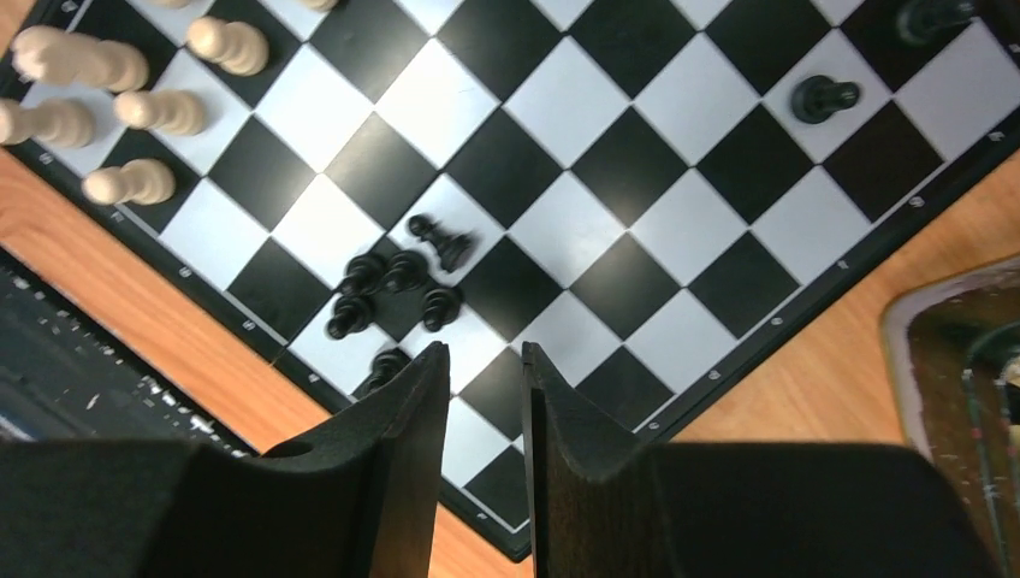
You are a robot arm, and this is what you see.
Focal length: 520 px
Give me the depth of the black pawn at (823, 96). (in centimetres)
Approximately 16.5 centimetres.
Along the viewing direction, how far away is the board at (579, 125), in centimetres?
About 18.2 centimetres from the camera.
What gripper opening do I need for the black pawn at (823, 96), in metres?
Best guess: 0.021 metres.
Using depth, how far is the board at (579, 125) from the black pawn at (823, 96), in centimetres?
approx 7.8 centimetres
